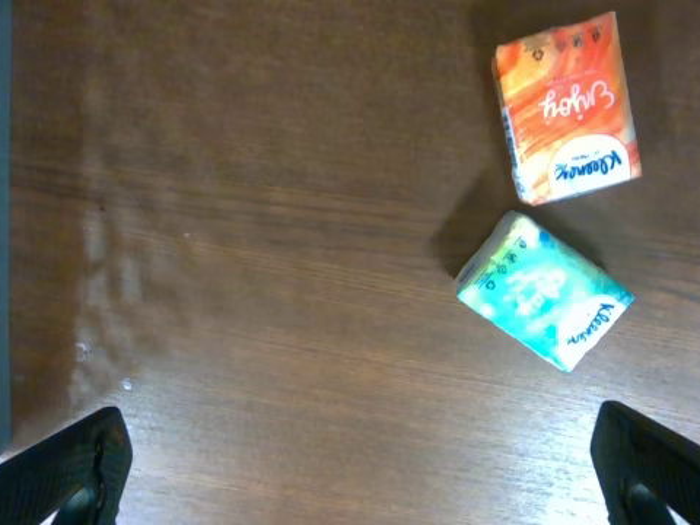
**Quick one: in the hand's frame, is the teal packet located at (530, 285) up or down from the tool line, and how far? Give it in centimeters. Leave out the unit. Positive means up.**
-4.1

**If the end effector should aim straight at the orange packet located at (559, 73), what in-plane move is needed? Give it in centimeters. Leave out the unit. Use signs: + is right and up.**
(8.7, 5.6)

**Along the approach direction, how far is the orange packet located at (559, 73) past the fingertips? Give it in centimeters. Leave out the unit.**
15.6

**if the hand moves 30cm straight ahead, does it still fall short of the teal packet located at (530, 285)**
no

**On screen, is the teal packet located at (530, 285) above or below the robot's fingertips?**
above

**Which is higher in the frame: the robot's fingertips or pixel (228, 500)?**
the robot's fingertips

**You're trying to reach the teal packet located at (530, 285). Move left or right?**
right

